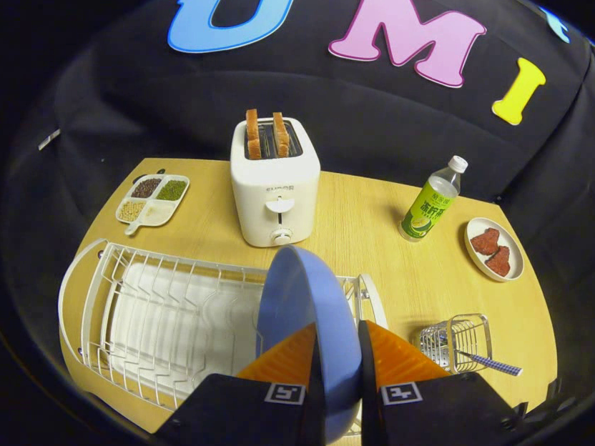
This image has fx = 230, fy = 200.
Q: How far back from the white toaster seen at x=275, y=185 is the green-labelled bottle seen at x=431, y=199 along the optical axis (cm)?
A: 6.0 centimetres
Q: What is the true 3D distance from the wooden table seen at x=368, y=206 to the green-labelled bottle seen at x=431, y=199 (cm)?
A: 16.0 centimetres
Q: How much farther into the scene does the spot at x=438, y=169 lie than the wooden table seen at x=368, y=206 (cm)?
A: 14.8 centimetres
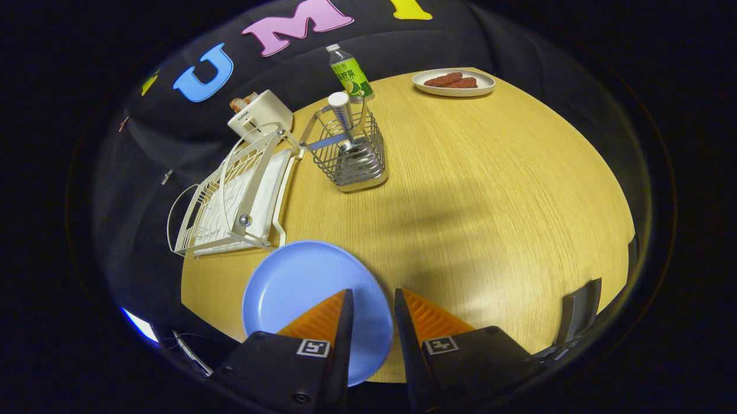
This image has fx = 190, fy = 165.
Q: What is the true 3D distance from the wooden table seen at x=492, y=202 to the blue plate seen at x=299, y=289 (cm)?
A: 23.5 centimetres
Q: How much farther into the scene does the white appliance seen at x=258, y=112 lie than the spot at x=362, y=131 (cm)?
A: 19.7 centimetres
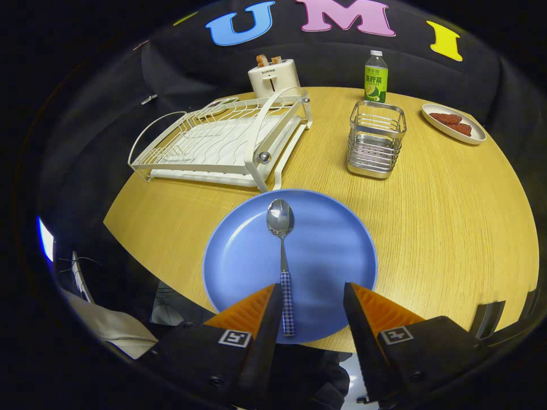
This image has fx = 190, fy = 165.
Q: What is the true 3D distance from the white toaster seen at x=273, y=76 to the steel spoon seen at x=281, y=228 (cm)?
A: 43.6 centimetres
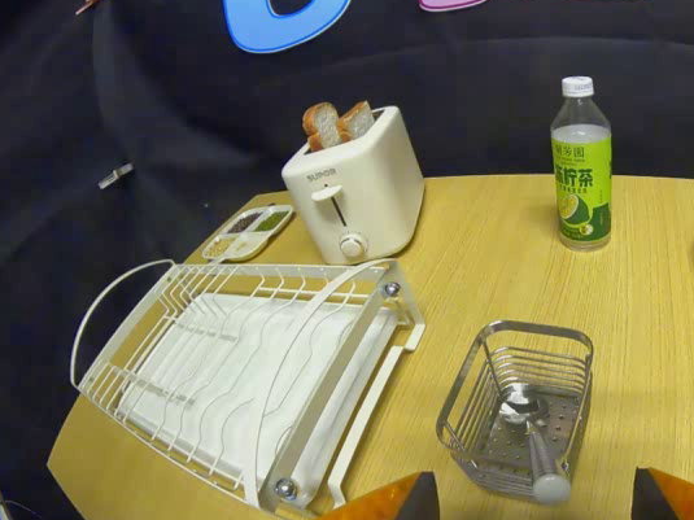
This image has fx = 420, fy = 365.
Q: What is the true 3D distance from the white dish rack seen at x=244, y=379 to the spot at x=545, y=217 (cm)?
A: 42.3 centimetres
